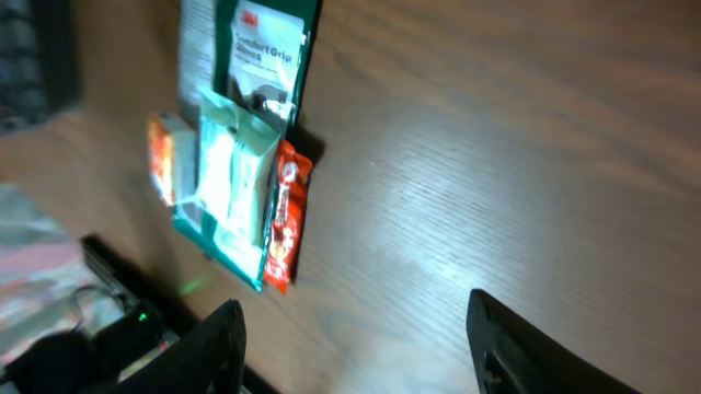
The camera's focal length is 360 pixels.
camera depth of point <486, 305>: 0.084 meters
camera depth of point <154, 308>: 0.498 meters
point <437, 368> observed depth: 0.282 meters
